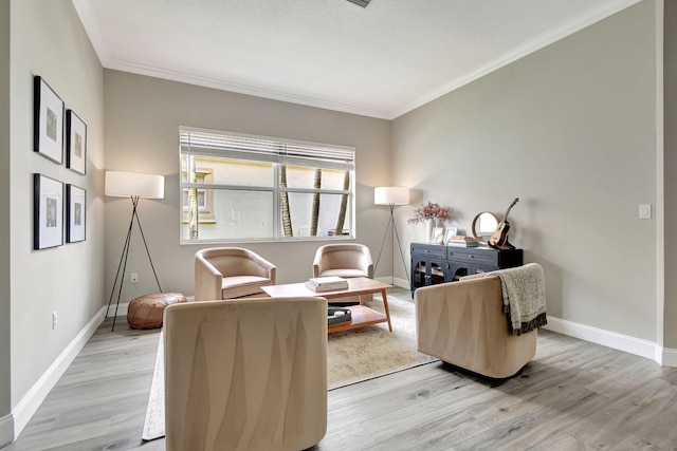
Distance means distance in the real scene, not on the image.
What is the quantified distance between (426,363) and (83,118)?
356cm

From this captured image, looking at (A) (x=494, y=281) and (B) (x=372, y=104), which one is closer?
(A) (x=494, y=281)

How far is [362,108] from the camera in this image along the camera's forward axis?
201 inches

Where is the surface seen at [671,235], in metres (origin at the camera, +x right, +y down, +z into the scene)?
(2.43, 0.07, 2.35)

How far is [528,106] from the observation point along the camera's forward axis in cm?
337

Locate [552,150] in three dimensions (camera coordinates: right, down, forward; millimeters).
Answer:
(2095, -734, 3143)

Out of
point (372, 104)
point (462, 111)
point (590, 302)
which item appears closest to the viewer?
point (590, 302)

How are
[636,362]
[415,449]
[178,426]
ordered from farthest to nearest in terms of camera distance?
1. [636,362]
2. [415,449]
3. [178,426]

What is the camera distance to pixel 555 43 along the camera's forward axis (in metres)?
3.10

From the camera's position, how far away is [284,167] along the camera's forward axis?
4691mm

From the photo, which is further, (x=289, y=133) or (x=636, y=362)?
(x=289, y=133)

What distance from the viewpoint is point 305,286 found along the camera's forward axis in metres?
3.13

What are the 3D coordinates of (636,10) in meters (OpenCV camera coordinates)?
(2.38, -1.73, 2.57)

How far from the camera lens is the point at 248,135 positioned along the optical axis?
14.3 feet

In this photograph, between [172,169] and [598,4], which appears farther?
[172,169]

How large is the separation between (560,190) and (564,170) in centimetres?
19

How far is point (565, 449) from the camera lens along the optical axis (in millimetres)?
1507

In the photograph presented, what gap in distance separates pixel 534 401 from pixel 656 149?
6.97 ft

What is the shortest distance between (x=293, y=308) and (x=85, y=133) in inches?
110

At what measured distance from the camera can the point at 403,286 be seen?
5.11 meters

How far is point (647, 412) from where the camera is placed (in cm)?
180

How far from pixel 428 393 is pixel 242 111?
3.95m

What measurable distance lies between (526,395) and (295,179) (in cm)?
377
